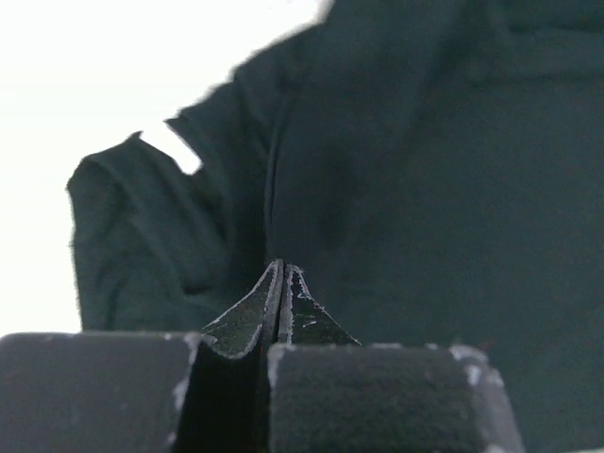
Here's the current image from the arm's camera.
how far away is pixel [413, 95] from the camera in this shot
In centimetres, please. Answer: 19.9
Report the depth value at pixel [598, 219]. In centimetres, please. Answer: 26.5
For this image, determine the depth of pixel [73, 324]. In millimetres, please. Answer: 223
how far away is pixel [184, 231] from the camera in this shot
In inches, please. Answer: 7.2
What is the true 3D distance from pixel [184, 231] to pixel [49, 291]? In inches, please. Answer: 4.1
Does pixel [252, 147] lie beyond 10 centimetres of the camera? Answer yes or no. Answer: yes
